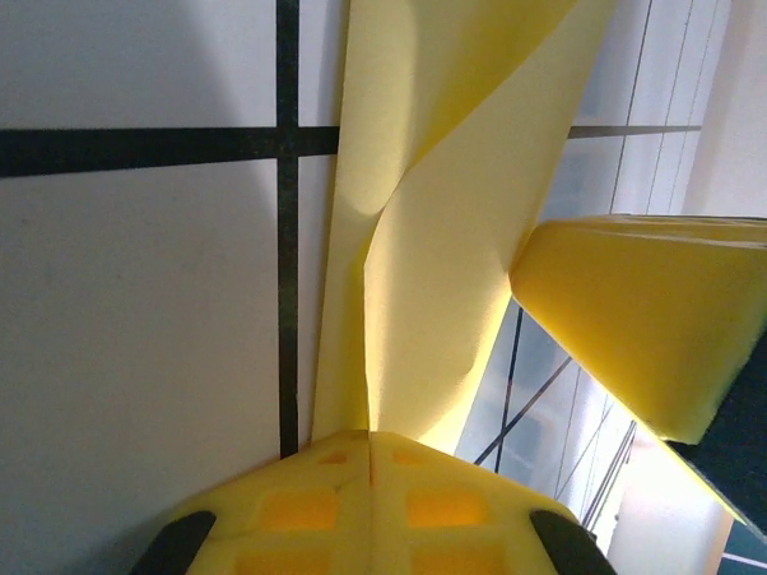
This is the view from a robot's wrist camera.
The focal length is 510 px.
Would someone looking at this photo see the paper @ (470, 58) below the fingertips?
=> no
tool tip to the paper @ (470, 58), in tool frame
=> right: 1.9 cm / up: 6.6 cm / forward: 3.2 cm
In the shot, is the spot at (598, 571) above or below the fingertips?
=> below
